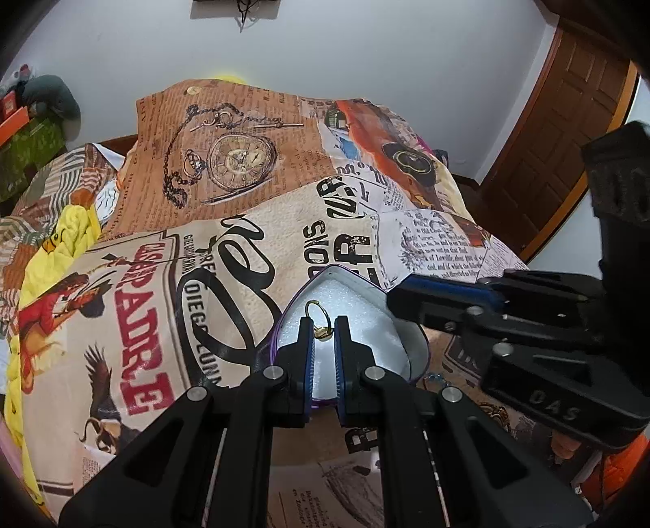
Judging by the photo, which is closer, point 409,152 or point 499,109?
point 409,152

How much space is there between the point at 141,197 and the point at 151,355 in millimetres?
345

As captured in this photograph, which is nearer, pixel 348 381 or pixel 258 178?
pixel 348 381

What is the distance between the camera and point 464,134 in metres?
1.508

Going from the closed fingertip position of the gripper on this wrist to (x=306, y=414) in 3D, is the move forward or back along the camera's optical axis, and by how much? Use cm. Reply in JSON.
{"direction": "back", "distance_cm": 6.3}

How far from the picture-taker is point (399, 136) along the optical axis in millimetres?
608

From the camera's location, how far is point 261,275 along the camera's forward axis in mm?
223

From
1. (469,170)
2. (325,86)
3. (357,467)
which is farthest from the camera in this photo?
(469,170)

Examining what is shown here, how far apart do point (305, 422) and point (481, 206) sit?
220.3cm

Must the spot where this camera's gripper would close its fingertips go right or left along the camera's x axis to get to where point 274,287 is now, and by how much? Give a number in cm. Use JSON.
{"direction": "left", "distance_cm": 4.4}

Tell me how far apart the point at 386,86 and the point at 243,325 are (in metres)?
1.493

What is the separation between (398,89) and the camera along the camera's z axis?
1173mm

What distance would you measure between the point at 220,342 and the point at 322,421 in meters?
0.095

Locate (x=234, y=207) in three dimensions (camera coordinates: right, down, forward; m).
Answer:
(-0.142, -0.084, 0.364)

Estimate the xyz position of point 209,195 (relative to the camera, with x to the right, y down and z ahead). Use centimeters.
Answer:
(-19.2, -11.0, 37.3)

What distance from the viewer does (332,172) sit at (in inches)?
14.58

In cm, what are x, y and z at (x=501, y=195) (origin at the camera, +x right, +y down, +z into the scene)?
(145.7, -54.8, 164.3)

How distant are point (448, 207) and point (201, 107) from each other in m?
0.590

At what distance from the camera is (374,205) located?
34.2cm

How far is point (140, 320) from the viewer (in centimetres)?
14.6

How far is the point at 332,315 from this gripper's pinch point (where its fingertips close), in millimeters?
38

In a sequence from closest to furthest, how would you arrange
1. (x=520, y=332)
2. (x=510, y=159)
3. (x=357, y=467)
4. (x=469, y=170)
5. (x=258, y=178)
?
1. (x=520, y=332)
2. (x=357, y=467)
3. (x=258, y=178)
4. (x=510, y=159)
5. (x=469, y=170)

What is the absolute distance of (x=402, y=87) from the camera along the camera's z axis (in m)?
1.169

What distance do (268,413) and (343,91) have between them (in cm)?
146.2

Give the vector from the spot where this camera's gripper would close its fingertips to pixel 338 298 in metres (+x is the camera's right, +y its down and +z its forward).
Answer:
(0.009, -0.009, 0.047)

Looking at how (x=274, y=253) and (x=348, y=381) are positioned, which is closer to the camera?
(x=348, y=381)

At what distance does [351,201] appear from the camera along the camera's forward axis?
0.951ft
